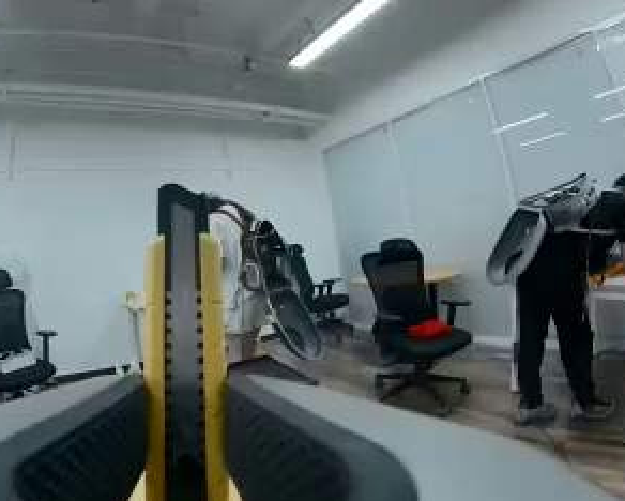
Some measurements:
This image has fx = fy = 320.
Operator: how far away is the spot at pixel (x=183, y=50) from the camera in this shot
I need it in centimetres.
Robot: 294.2
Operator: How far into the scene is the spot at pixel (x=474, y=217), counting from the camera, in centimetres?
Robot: 320.0
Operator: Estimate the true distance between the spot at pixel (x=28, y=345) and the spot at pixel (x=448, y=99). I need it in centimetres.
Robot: 435.5
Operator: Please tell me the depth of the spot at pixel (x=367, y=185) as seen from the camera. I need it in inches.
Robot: 159.9
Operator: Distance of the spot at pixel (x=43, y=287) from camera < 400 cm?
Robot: yes
